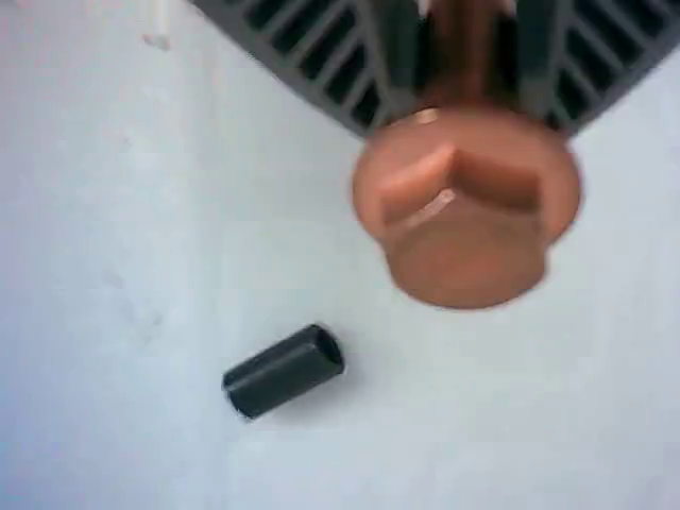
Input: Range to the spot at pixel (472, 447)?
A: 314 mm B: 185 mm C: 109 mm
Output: A
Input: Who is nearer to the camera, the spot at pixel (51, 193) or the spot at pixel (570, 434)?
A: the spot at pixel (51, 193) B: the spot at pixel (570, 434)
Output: A
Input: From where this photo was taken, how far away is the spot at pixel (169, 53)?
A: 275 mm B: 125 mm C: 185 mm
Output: A
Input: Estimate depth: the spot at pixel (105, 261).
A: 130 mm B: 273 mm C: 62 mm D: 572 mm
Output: B
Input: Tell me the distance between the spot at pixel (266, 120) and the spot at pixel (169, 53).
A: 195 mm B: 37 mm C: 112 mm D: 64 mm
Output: D
